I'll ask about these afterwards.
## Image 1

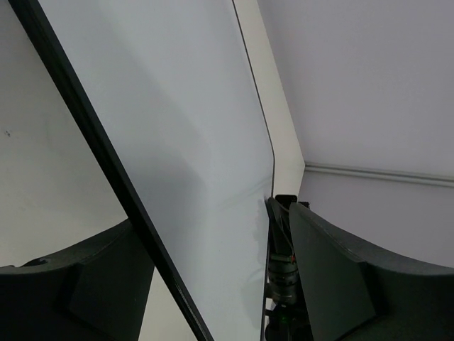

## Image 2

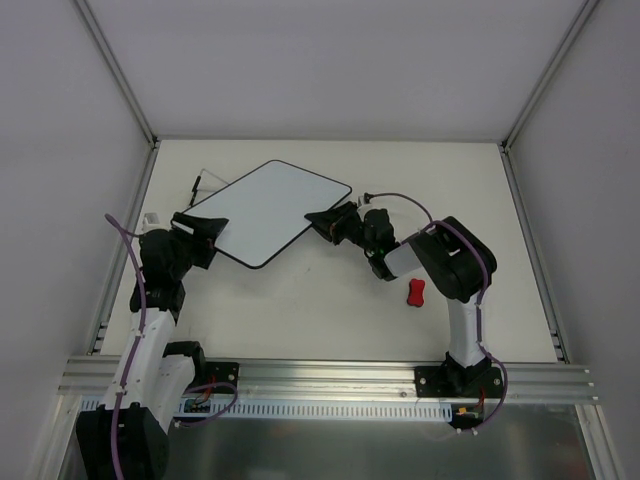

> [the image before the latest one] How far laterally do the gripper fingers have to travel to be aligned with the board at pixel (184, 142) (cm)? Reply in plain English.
2.3 cm to the left or so.
